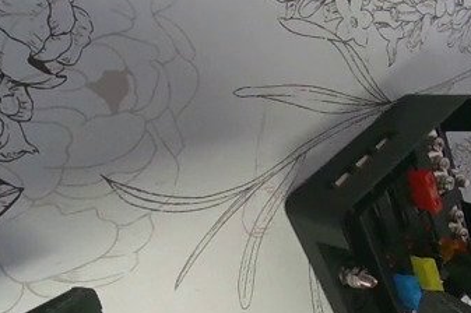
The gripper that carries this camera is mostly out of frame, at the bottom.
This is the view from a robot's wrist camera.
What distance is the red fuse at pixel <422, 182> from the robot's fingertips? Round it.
approx. 11 cm

